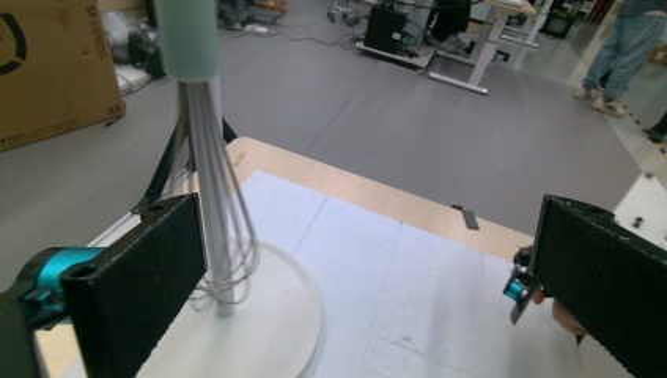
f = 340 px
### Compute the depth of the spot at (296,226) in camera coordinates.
1.6 ft

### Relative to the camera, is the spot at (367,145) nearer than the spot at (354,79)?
Yes

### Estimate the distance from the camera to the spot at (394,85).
8.5 ft

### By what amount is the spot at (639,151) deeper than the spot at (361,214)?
6.3 ft

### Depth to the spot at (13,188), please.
4.1 ft

